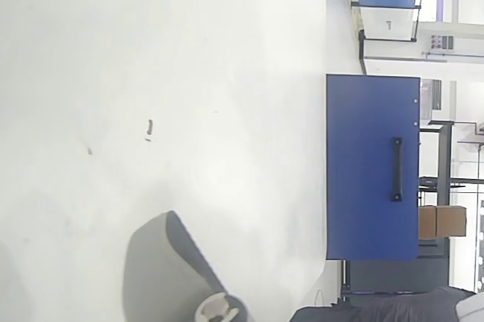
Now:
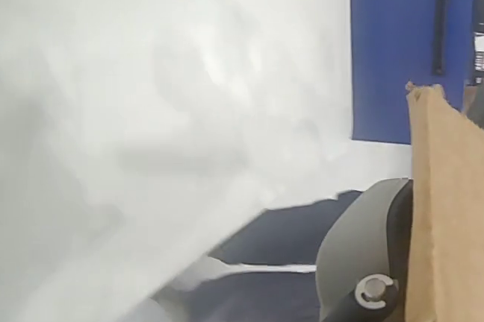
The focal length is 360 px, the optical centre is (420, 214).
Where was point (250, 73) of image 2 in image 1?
[281, 215]
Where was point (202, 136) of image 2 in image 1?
[260, 270]
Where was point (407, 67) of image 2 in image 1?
[371, 196]
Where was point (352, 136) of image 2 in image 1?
[327, 257]
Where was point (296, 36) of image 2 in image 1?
[301, 181]
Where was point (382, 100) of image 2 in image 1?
[352, 224]
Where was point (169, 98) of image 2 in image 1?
[247, 241]
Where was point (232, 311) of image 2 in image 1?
out of view
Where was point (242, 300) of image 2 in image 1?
out of view
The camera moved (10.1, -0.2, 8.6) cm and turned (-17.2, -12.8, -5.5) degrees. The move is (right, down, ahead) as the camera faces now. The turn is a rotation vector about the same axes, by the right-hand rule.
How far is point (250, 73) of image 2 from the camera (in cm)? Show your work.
Match in image 1: (281, 215)
Lens distortion: small
With the camera's turn undone = (281, 215) rotated by (17.2, 12.8, 5.5) degrees = (369, 97)
Parallax in x = 369 - 250 = 119 px
Pixels from centre = 369 - 420 = -51 px
Depth = (focal length * move right - pixels from centre * move ahead) / parallax = (360 * 10.1 - (-51) * 8.6) / 119 = (3636 - (-438.6)) / 119 = 4074.6 / 119 = 34.2 cm
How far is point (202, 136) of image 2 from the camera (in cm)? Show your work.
Match in image 1: (260, 270)
Lens distortion: small
With the camera's turn undone = (260, 270) rotated by (17.2, 12.8, 5.5) degrees = (350, 150)
Parallax in x = 350 - 202 = 148 px
Pixels from centre = 350 - 420 = -70 px
Depth = (focal length * move right - pixels from centre * move ahead) / parallax = (360 * 10.1 - (-70) * 8.6) / 148 = (3636 - (-602)) / 148 = 4238 / 148 = 28.6 cm
